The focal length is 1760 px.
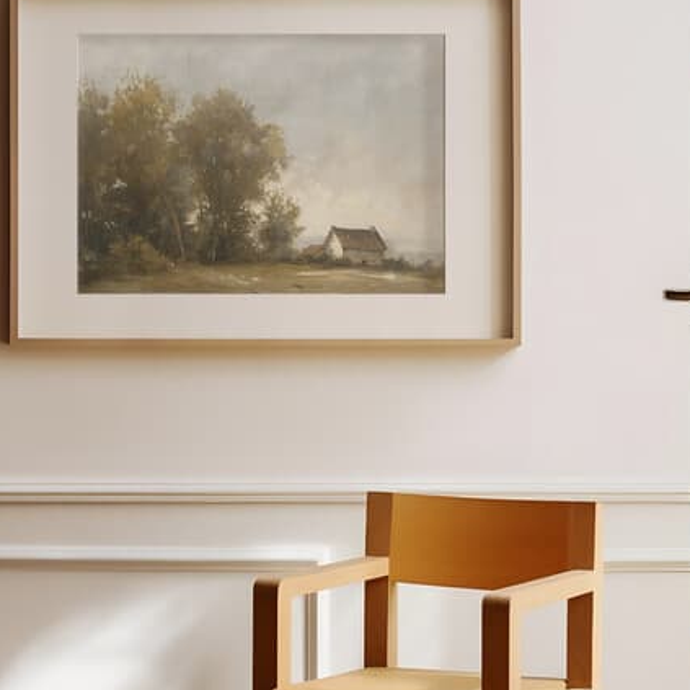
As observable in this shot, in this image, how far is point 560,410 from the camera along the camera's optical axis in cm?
366

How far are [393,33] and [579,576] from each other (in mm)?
1175

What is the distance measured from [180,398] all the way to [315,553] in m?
0.42

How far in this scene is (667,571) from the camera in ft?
12.0

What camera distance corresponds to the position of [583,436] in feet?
12.0

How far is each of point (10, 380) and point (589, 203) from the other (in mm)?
1254

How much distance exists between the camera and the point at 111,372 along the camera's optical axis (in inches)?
142

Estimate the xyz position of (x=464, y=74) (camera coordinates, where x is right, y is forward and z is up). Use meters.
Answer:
(0.24, 3.65, 0.56)

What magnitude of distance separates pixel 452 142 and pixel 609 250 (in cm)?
39

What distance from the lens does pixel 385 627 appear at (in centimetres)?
350

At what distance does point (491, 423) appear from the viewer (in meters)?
3.65

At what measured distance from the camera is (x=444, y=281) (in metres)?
3.64

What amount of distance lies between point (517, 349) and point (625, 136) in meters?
0.50

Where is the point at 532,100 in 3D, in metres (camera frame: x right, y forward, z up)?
(0.39, 3.67, 0.51)

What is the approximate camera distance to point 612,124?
368cm

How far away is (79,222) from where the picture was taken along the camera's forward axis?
11.8 feet

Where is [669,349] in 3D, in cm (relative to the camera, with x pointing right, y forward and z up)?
(67, 368, -1)

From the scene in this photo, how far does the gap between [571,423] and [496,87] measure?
711 millimetres
